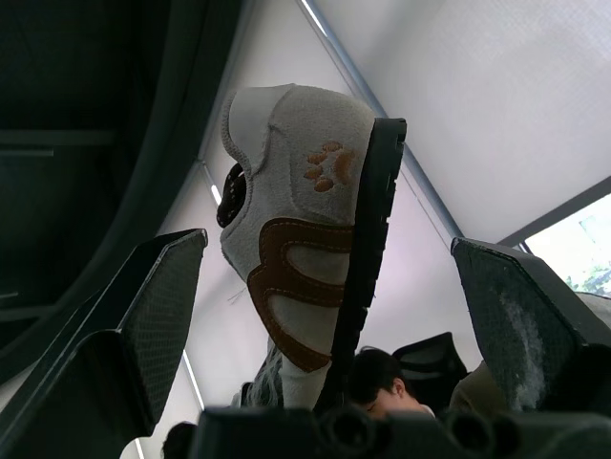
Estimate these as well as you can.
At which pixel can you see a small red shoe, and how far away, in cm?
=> small red shoe not found
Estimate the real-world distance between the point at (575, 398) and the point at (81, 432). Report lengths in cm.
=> approximately 8.4 centimetres
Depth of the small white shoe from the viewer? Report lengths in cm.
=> approximately 12.6 centimetres
